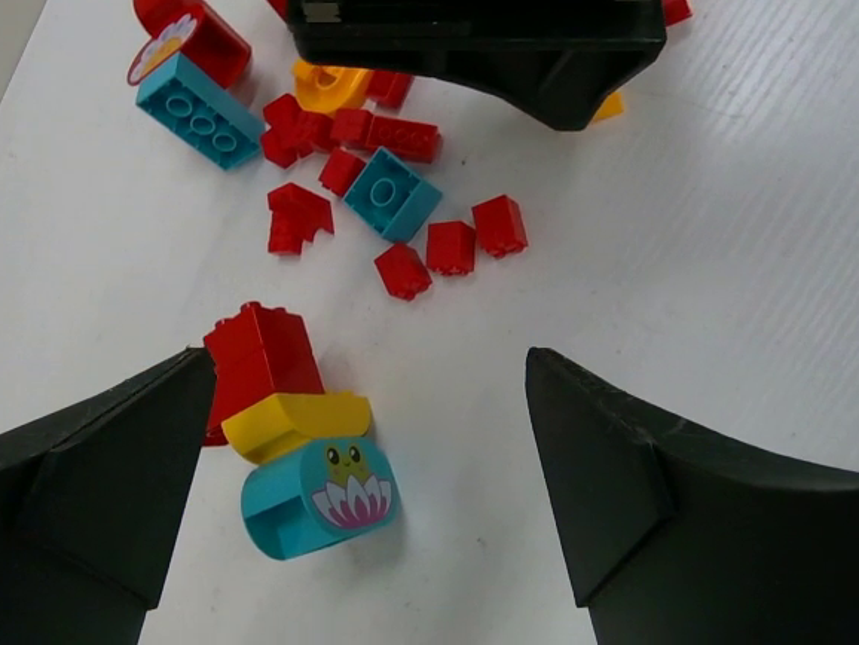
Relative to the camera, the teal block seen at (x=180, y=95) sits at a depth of thirty centimetres.
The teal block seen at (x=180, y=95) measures four centimetres across.
